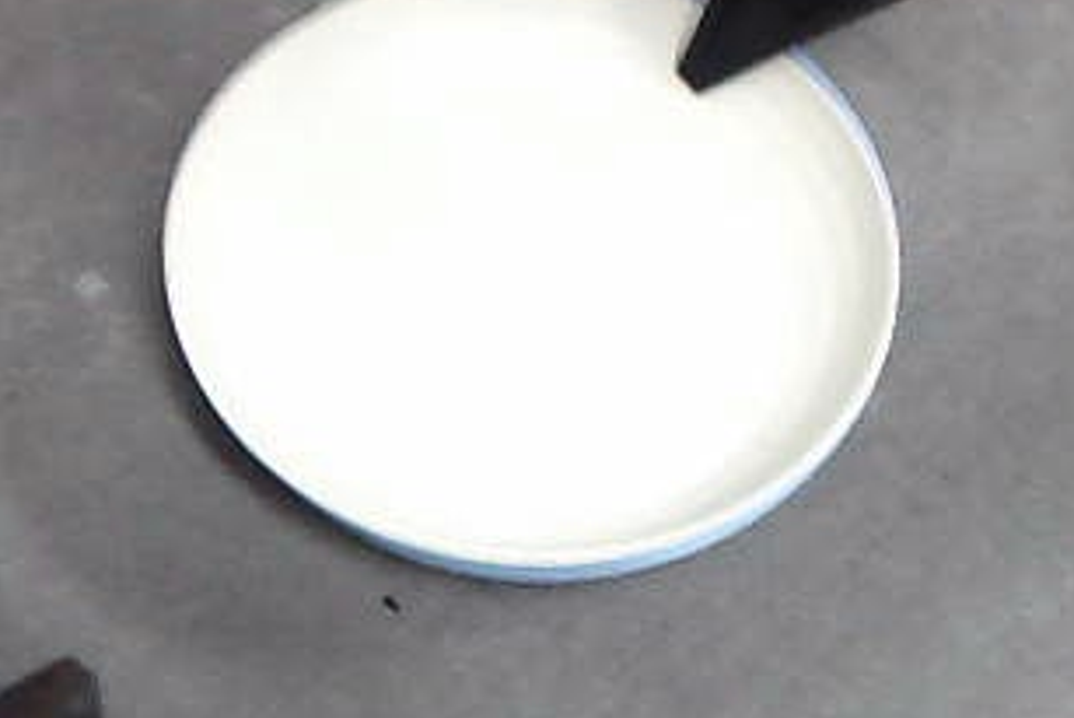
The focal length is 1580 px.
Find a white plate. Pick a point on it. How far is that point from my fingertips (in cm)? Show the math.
Where the fingertips would meet: pixel (707, 695), depth ≈ 12.3 cm
White plate: pixel (540, 309), depth ≈ 48.1 cm
Forward = object depth − fingertip depth = 48.1 − 12.3 = 35.8 cm
Right of the fingertips ≈ -4.8 cm
Down from the fingertips ≈ -3.1 cm
Straight-line distance = √(forward² + right² + down²) = √(35.8² + (-4.8)² + (-3.1)²) = 36.3 cm
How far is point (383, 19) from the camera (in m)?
0.520
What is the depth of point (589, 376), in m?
0.469
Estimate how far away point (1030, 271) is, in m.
0.530
